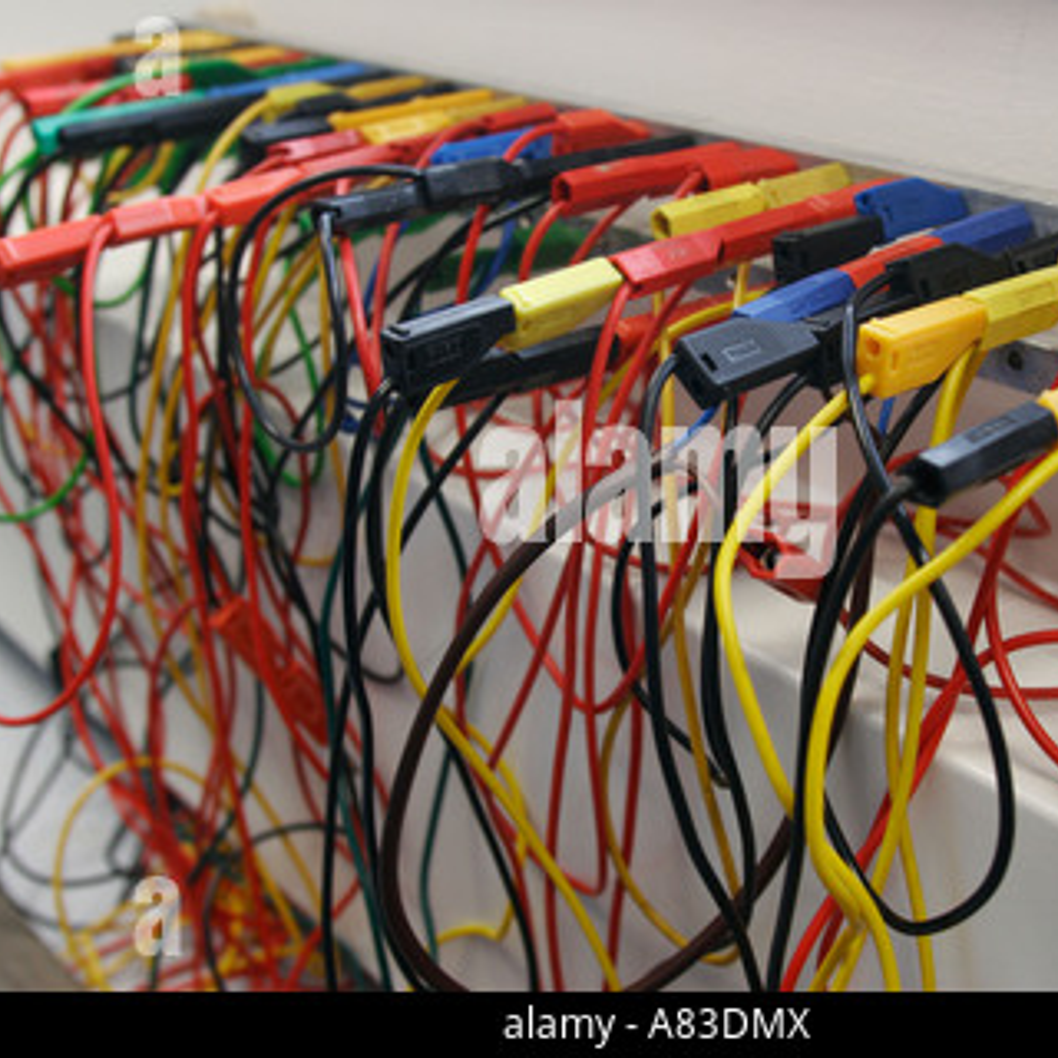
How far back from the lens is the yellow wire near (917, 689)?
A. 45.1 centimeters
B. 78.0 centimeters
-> B
